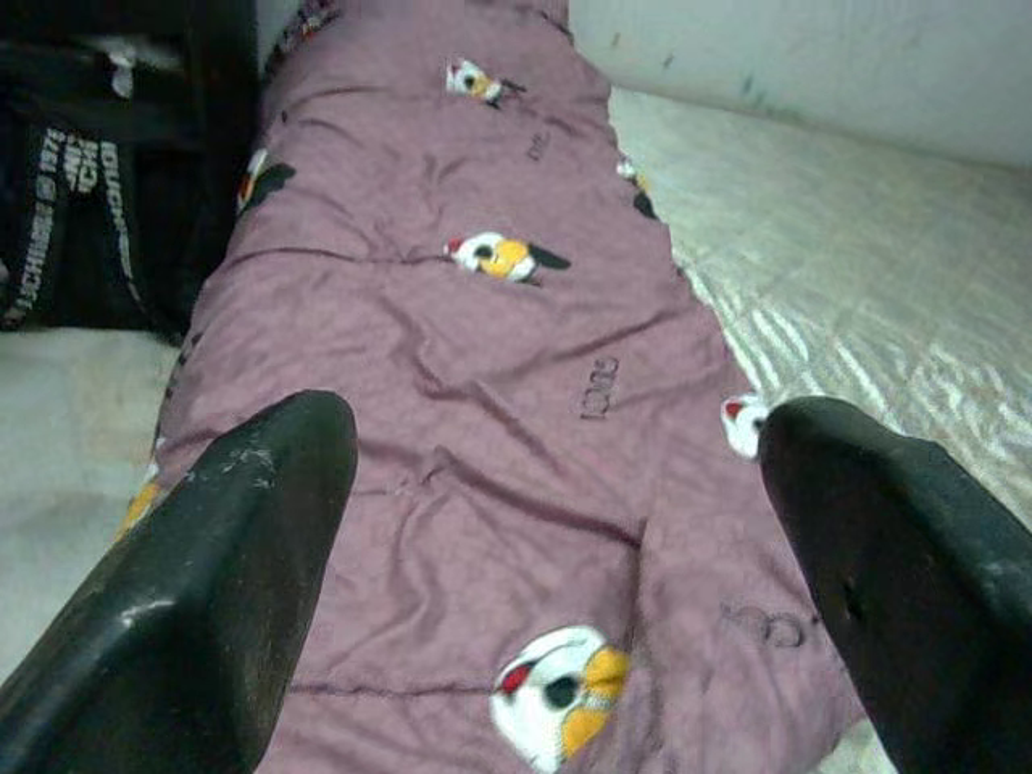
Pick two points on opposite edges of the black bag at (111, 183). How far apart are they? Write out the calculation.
True size ≈ 38.8 cm
Edges: (111, 62), (111, 326)
Apparent size = 326 - 62 = 264 px
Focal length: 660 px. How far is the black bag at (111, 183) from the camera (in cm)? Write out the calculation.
Depth = focal length · true size / apparent size = 660 · 38.8 / 264 = 97.0 cm
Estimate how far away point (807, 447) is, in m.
0.087
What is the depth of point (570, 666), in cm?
37.8
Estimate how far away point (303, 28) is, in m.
1.102
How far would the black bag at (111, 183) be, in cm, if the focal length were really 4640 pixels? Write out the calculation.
Depth = focal length · true size / apparent size = 4640 · 38.8 / 264 = 681.9 cm
